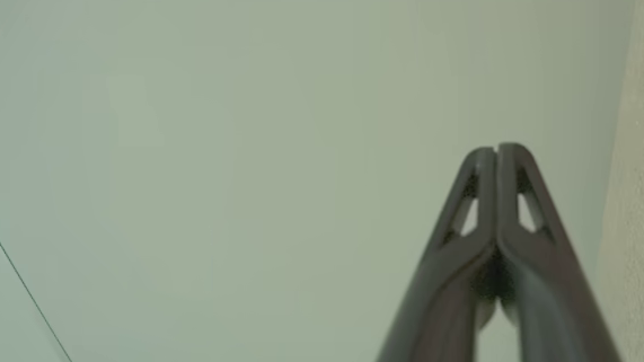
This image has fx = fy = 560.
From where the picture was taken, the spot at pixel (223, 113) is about 31 in away.
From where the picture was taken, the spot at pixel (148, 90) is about 31 in away.
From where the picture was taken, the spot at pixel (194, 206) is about 35 in away.
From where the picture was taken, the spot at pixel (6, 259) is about 40 in away.
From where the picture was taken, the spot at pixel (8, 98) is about 33 in away.
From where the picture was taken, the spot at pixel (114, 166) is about 35 in away.
